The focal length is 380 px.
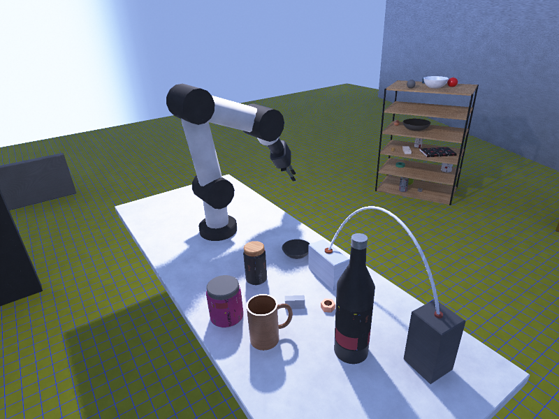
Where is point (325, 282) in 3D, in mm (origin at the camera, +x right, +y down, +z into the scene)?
(127, 203, 1053)

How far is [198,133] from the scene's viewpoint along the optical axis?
1100 mm

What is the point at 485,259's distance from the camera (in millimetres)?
2146

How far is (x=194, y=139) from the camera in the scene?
1109 mm

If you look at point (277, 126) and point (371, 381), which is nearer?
point (371, 381)

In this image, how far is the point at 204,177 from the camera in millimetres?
1178

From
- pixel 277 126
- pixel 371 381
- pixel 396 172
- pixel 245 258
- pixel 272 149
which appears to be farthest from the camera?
pixel 396 172

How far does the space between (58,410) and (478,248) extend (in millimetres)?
2239

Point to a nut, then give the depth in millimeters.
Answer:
(326, 307), 951 millimeters

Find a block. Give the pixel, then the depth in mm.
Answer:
[295,302], 962 mm

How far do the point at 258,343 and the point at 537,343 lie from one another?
140.8 centimetres

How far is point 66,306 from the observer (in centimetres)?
193.5

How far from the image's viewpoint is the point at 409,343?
2.598 feet

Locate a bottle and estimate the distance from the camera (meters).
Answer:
(354, 306), 0.741 meters

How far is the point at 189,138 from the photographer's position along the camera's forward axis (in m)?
1.114

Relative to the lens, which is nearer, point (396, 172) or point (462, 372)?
point (462, 372)

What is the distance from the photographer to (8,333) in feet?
5.855

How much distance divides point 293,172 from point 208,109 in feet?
1.566

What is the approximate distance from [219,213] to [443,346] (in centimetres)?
77.5

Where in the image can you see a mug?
(265, 323)

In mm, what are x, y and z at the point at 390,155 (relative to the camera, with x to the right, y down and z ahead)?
(818, -398, 2779)
